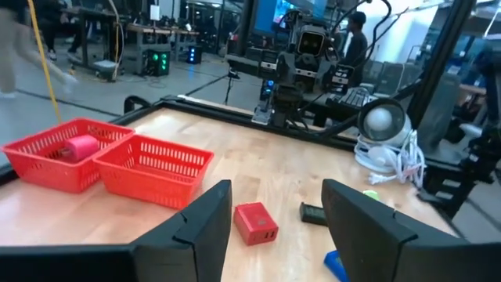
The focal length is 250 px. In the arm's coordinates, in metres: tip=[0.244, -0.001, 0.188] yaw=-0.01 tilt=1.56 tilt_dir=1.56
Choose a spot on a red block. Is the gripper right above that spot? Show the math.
Red block: at (256, 225)
Going straight down, the gripper lands: below the picture
Offset right in the picture ≈ 0.030 m
Offset up in the picture ≈ 0.184 m
Picture right, in the arm's axes = (cos(yaw), sin(yaw)) = (cos(-0.01), sin(-0.01)) = (1.000, -0.010)
Picture up, in the arm's axes = (-sin(yaw), cos(yaw)) = (0.010, 1.000)
Move = offset right × picture right + offset up × picture up = 0.030 × (1.000, -0.010) + 0.184 × (0.010, 1.000) = (0.032, 0.184) m
Goal = tip + move = (0.244, -0.001) + (0.032, 0.184) = (0.276, 0.183) m
Distance to move = √(0.032² + 0.184²) = 0.187 m
Lined up (within 0.02 m)? 0.187 ≥ 0.02, so no
